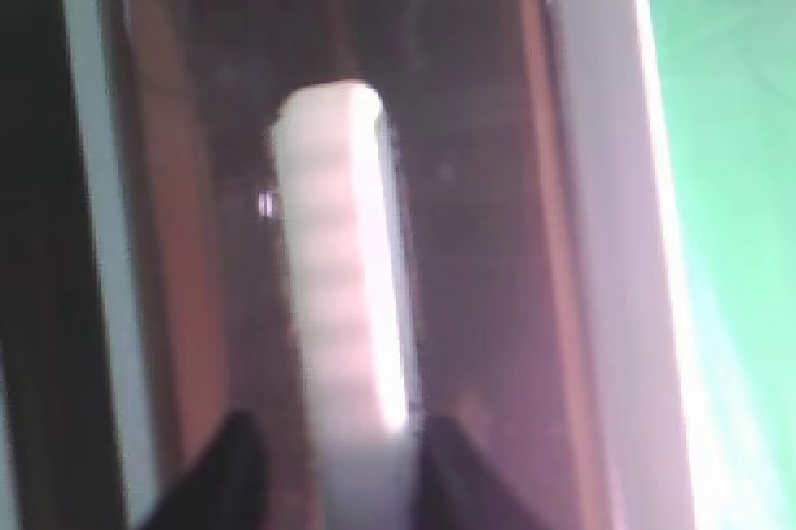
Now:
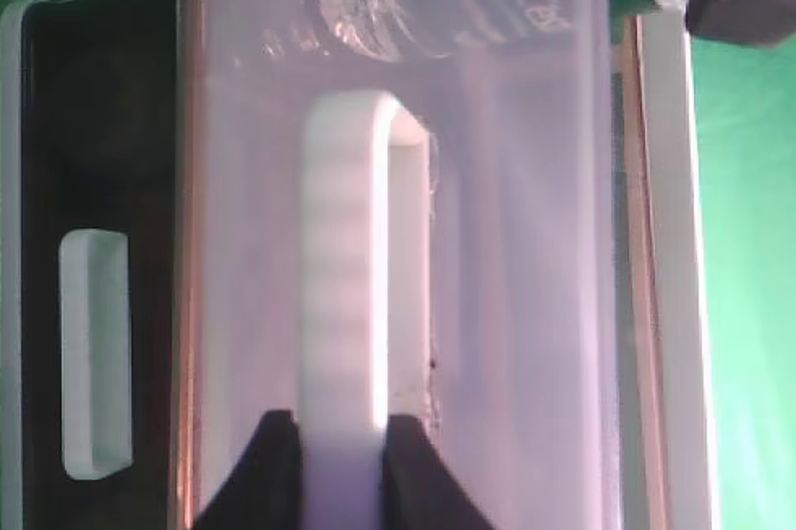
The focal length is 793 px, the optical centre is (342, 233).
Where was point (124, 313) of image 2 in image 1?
out of view
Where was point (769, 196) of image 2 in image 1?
[709, 86]
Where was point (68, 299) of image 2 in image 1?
out of view
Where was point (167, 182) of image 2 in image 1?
out of view
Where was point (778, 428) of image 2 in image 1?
[745, 399]
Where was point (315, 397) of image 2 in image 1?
moved
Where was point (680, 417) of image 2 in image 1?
[648, 509]
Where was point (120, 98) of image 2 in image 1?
out of view
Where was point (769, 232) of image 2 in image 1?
[713, 135]
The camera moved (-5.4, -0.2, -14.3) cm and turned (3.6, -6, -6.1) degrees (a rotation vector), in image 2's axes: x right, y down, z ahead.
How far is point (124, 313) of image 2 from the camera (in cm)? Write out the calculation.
In image 1: out of view, so can't triangulate
Depth by eye ≈ 33.0 cm
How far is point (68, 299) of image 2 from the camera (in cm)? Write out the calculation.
In image 1: out of view, so can't triangulate
Depth by eye ≈ 30.8 cm
